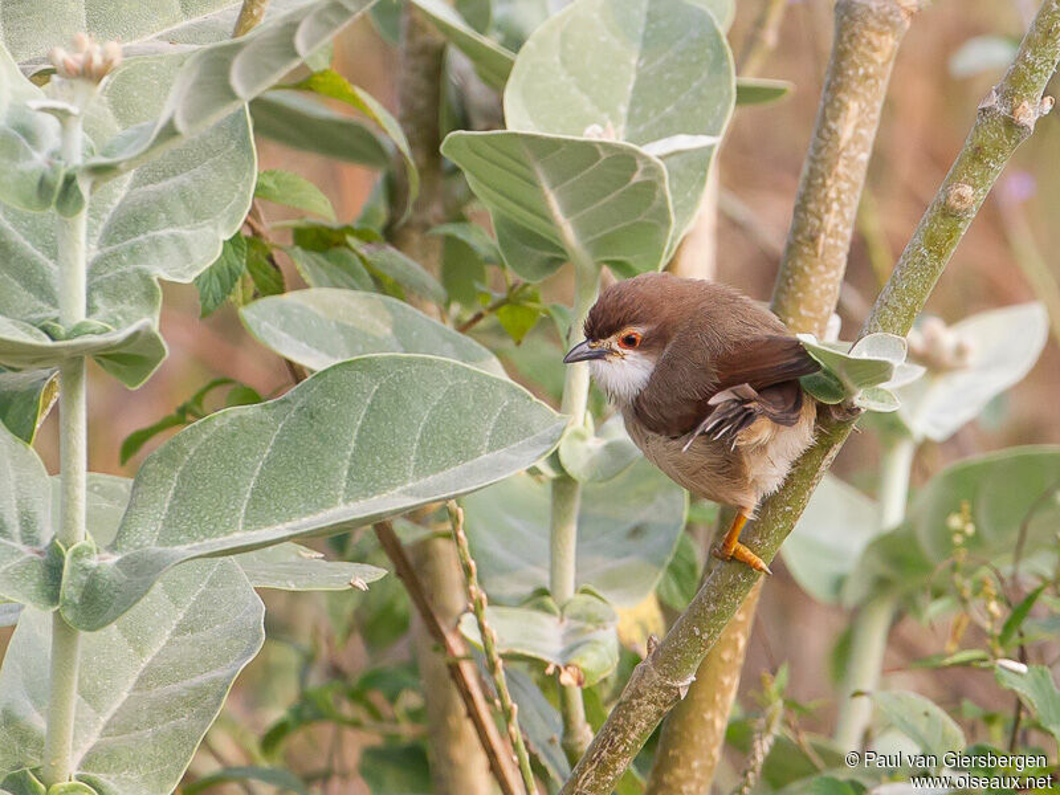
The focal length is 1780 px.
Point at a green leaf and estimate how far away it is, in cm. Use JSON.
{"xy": [309, 469], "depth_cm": 50.3}
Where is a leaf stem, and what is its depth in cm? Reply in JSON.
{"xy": [69, 463], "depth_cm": 49.0}
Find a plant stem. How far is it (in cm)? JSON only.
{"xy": [569, 512], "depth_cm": 61.9}
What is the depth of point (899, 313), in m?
0.537
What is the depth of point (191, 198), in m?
0.526
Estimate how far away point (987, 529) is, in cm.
74.5
